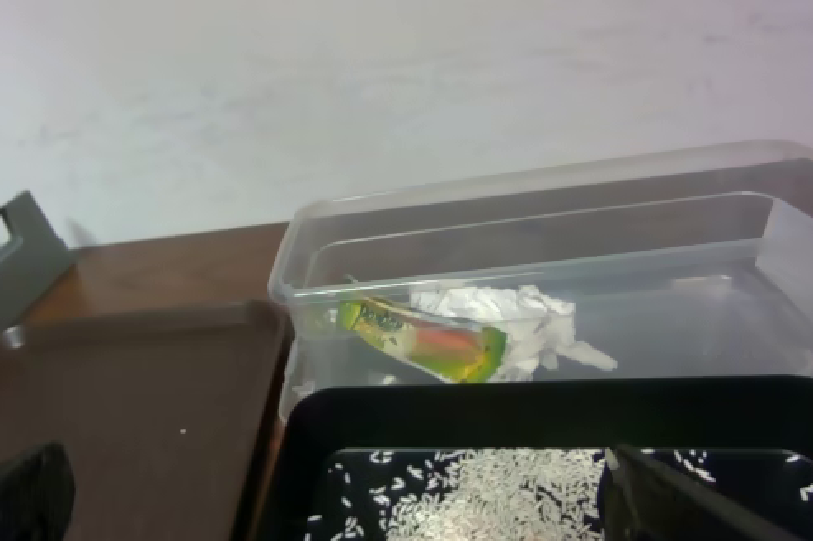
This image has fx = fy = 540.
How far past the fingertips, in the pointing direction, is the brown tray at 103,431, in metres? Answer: 0.224 metres.
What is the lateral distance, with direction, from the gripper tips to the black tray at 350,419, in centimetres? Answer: About 1.2 centimetres to the right.
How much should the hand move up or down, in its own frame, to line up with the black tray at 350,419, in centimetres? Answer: For the arm to point straight at the black tray at 350,419, its up/down shift in the gripper's own frame is 12.4 centimetres down.
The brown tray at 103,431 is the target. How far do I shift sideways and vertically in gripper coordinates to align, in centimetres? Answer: Shift 15.8 centimetres to the left and 16.8 centimetres down.
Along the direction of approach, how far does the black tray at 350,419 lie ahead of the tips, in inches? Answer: Estimated 7.1 inches.
